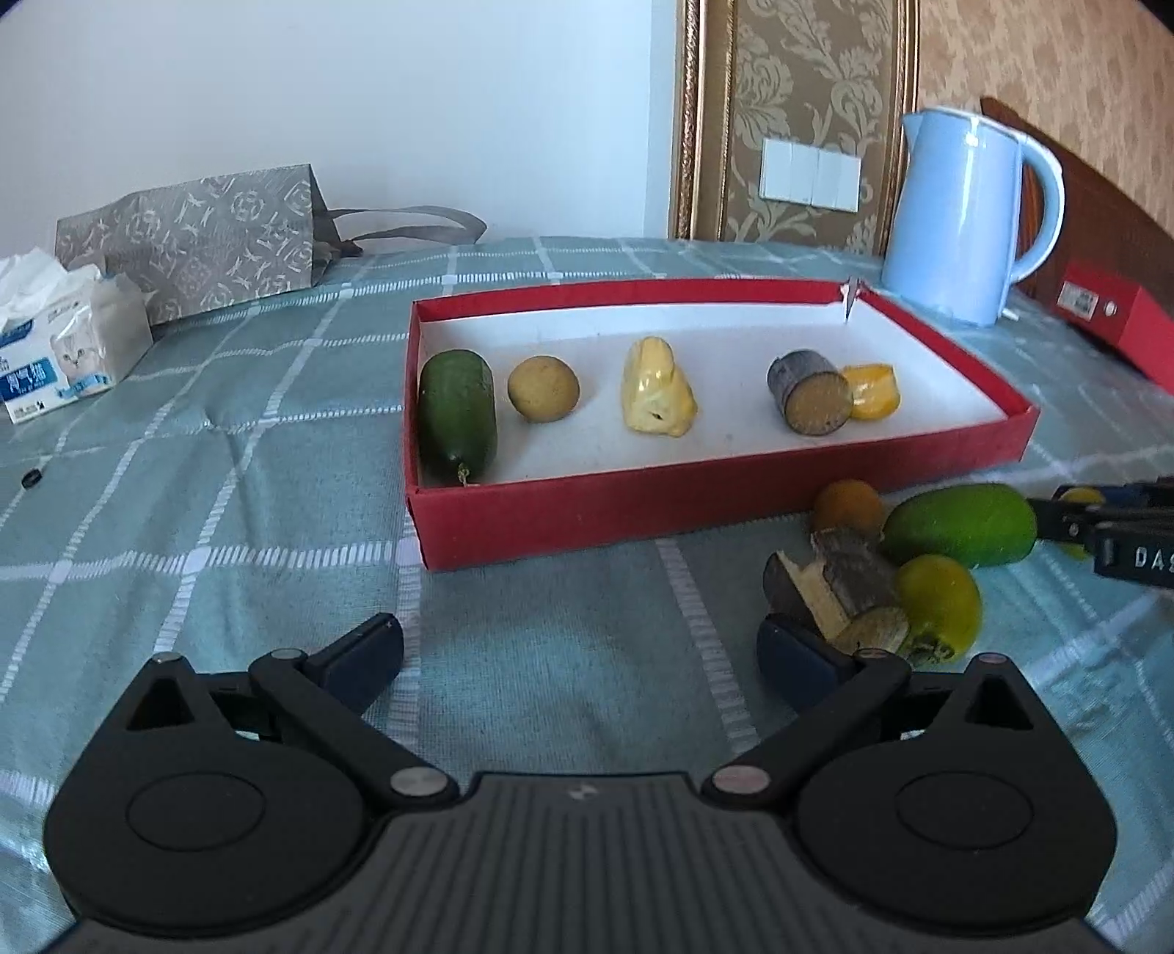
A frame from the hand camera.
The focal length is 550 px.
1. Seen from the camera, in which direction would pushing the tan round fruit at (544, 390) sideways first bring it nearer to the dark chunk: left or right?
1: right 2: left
1
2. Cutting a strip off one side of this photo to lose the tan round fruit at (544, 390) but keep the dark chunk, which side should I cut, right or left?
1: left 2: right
1
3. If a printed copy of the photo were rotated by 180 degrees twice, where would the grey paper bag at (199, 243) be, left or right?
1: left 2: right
1
